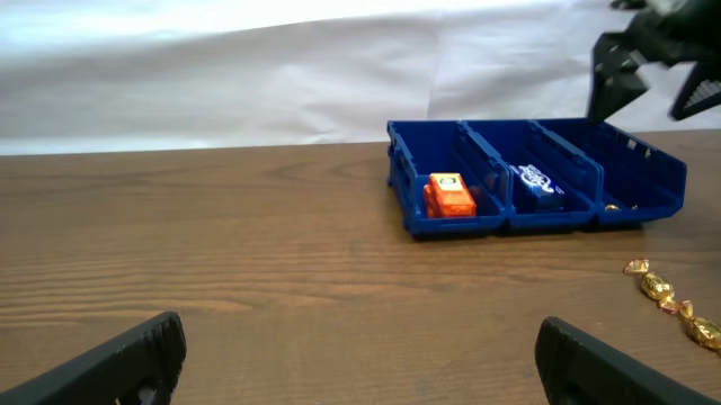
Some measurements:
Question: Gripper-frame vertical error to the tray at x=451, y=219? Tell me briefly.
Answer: You'd move 0.108 m down.

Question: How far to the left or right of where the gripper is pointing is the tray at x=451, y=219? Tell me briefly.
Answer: Estimate: 0.084 m right.

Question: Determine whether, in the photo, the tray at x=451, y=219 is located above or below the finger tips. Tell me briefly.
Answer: The tray at x=451, y=219 appears above the finger tips in the photo.

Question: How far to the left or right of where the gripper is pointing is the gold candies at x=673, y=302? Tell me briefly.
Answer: Estimate: 0.270 m right.

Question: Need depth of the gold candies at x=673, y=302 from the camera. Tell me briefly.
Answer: Its depth is about 0.318 m.

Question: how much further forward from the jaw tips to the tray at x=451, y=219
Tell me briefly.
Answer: About 0.263 m.

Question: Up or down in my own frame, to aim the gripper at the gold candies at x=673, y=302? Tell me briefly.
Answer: Shift down.

